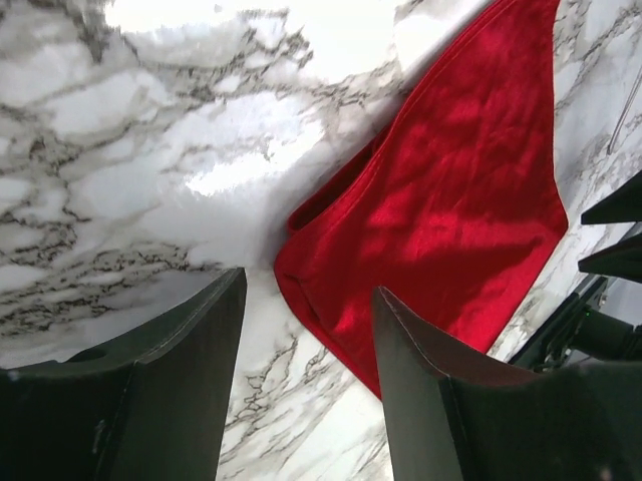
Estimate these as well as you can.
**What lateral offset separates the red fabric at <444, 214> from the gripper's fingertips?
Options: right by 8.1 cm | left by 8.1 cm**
right by 8.1 cm

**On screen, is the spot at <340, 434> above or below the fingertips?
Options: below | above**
below

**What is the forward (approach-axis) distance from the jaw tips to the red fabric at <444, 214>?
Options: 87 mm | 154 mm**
87 mm

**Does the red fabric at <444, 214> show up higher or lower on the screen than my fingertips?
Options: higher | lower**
higher

